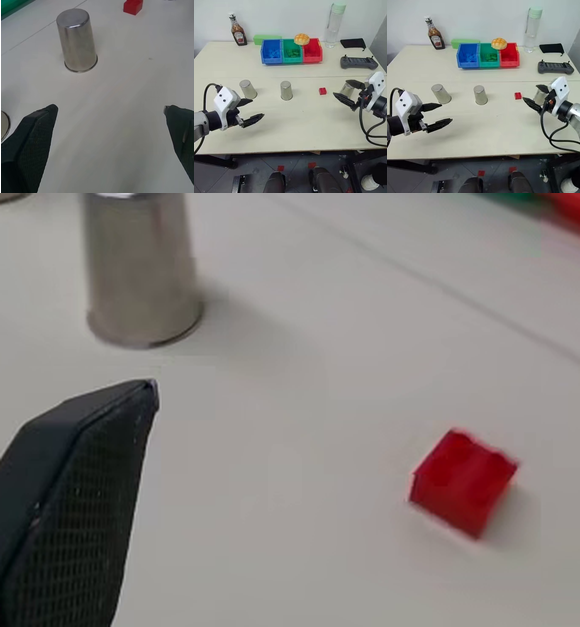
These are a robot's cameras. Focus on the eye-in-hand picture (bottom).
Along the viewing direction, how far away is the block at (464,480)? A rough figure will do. Depth: 0.25 meters.
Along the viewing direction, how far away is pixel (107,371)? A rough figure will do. Depth: 0.31 meters.
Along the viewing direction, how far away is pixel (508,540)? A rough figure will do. Depth: 0.26 meters.
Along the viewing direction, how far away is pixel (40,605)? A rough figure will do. Depth: 0.07 meters.
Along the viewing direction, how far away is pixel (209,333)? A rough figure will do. Depth: 0.33 meters.
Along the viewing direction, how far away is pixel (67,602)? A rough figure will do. Depth: 0.07 meters.
